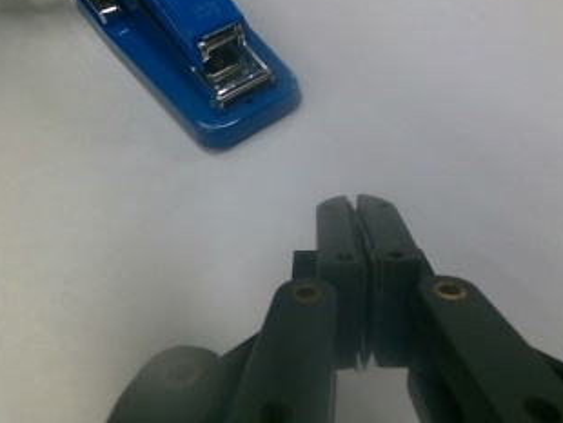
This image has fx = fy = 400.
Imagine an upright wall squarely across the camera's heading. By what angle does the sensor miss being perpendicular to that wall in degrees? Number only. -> 27
